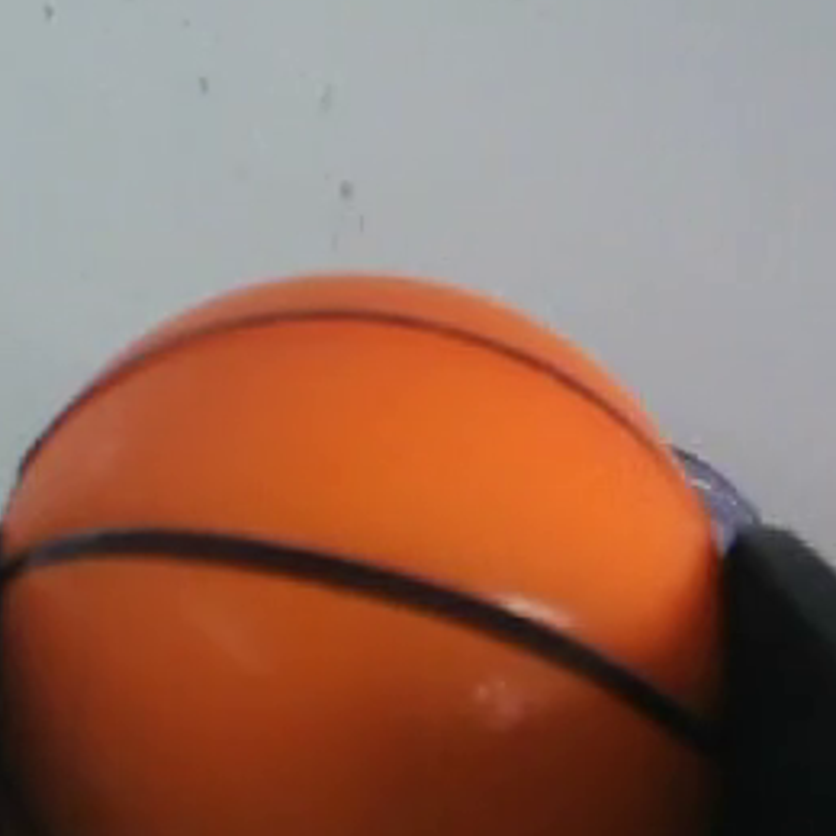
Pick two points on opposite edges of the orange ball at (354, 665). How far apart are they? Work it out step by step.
Physical size: about 4.8 cm
Endpoints: (1, 665), (718, 665)
Size in the image = 718 - 1 = 717 px
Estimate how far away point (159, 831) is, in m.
0.10
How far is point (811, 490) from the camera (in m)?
0.20
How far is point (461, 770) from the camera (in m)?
0.10
